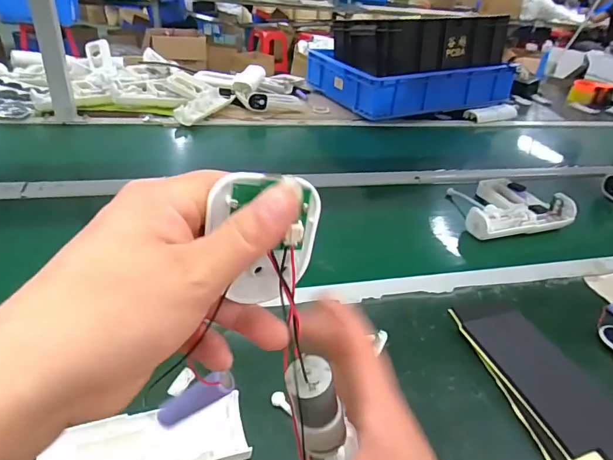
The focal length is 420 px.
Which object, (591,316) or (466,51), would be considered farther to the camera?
(466,51)

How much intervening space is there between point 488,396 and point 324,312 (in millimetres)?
352

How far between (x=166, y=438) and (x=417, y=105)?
1.129 m

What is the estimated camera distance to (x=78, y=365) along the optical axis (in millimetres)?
121

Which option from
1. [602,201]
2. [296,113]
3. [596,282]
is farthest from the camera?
[296,113]

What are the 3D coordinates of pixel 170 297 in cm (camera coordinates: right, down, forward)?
(-4.3, 2.1, 13.4)

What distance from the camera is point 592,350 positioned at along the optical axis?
0.556m

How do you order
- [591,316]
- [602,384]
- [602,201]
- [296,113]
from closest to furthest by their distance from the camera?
[602,384] → [591,316] → [602,201] → [296,113]

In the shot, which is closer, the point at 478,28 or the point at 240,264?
the point at 240,264

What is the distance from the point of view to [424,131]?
1.302 m

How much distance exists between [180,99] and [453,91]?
2.676 ft

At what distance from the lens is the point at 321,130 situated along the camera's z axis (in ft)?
4.058

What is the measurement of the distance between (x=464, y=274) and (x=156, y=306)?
2.068ft

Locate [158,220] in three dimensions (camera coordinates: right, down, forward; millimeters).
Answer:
(-52, -3, 148)

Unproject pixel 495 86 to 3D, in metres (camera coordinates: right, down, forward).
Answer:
(0.607, -0.462, 1.360)

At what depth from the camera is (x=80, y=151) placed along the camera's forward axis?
1.132m

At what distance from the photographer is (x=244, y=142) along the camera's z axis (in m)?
1.201

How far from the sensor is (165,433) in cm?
38.9

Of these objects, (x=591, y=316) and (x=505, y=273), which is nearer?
(x=591, y=316)

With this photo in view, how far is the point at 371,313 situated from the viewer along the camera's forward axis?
55.7 cm

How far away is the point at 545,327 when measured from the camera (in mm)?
592

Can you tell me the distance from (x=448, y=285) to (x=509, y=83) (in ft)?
3.307

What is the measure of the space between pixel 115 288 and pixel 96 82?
1.259 m
